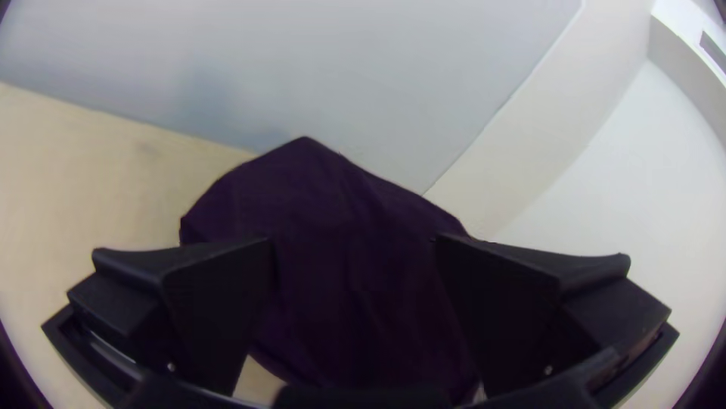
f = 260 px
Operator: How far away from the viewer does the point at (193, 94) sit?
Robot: The distance between the camera and the point at (193, 94) comes out to 275 millimeters.
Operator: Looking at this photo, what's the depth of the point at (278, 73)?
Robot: The camera sees the point at (278, 73) at a depth of 308 millimeters.
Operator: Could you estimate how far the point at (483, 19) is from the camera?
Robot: The range from the camera to the point at (483, 19) is 342 millimeters.
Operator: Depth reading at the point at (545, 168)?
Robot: From the lens, the point at (545, 168) is about 914 millimeters away.
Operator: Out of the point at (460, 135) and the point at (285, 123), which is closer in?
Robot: Depth-wise, of the point at (460, 135) and the point at (285, 123), the nearer is the point at (285, 123).
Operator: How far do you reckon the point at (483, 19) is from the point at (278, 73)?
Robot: The direct distance between the point at (483, 19) and the point at (278, 73) works out to 335 millimeters.
